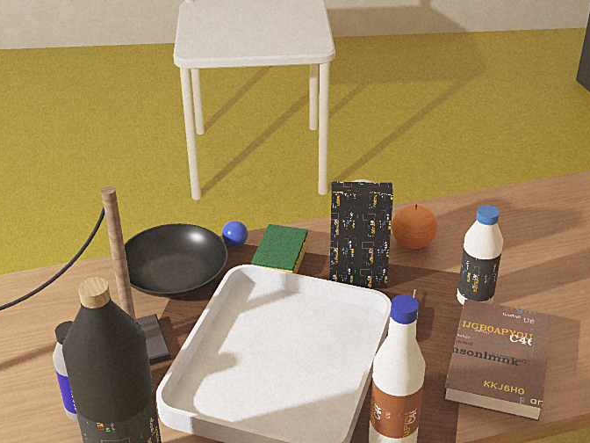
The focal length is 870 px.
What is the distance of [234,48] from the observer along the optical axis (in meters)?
2.373

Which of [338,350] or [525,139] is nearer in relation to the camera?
[338,350]

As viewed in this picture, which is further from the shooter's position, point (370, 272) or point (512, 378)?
point (370, 272)

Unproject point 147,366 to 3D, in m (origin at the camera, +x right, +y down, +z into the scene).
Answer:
(-0.159, 0.157, 0.935)

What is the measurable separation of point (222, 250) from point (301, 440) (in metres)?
0.372

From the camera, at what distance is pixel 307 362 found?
47.71 inches

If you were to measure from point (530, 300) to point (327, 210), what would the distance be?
1.267m

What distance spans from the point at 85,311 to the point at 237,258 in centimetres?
53.9

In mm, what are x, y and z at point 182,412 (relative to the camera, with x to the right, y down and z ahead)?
(-143, 242, 1101)

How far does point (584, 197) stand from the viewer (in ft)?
5.030

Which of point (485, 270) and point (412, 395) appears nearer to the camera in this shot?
point (412, 395)

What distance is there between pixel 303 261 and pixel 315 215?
1.139 metres

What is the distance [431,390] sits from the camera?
3.850 ft

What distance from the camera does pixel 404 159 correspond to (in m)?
2.768

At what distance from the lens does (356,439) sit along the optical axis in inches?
43.60

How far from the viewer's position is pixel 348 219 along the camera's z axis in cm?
126.5

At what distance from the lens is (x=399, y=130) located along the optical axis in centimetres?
291.2

